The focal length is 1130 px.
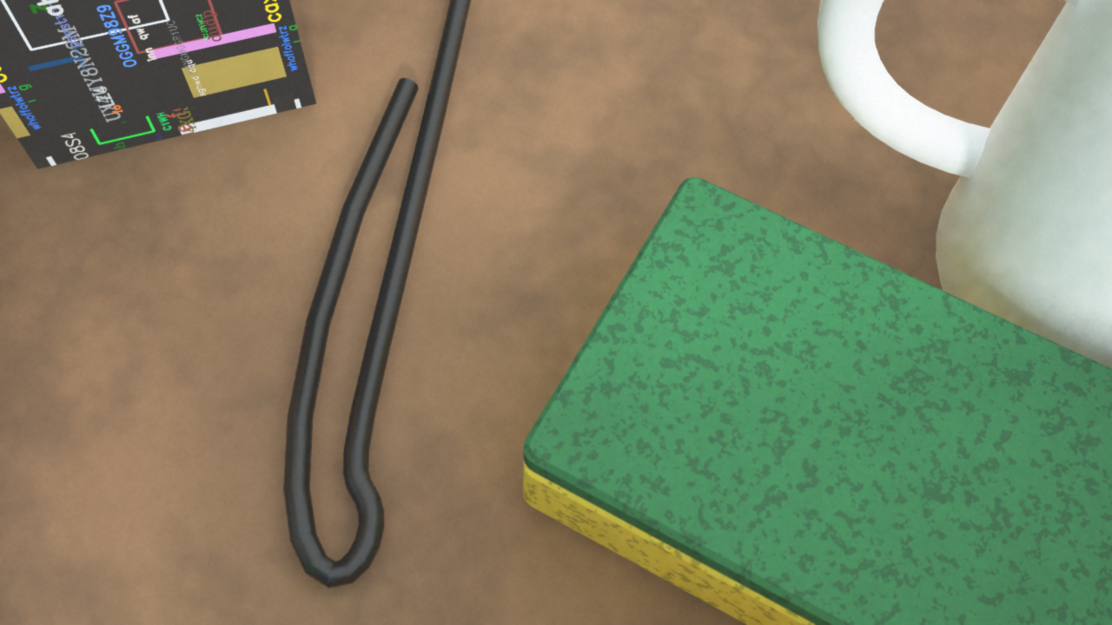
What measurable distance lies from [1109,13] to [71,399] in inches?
7.17

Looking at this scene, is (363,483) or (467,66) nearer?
(363,483)

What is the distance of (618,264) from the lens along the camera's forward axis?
222 millimetres

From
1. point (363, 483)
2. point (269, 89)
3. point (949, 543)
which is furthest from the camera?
point (269, 89)

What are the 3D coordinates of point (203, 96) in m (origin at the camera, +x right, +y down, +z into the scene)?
(-0.070, -0.043, 0.224)

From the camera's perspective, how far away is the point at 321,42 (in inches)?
9.66

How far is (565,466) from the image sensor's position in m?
0.176

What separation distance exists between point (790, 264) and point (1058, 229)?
4.3 centimetres

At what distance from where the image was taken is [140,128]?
0.743ft

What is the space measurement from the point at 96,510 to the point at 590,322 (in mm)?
95

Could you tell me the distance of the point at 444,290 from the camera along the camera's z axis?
0.716 ft

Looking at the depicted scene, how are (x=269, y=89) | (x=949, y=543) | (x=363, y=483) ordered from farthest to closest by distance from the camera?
(x=269, y=89)
(x=363, y=483)
(x=949, y=543)

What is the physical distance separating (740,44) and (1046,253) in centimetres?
8.9

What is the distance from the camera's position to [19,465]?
0.200 metres

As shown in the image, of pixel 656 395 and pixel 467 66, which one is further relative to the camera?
pixel 467 66

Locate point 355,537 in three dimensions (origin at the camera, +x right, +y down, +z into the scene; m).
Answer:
(-0.034, 0.038, 0.192)

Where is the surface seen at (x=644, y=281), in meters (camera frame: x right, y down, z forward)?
(0.015, -0.005, 0.191)

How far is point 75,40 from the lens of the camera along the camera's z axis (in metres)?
0.202

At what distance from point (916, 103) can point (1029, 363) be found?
5.4 cm

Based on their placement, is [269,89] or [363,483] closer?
[363,483]

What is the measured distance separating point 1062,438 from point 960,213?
51mm

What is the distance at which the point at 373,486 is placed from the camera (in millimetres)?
196

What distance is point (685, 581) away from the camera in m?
0.186
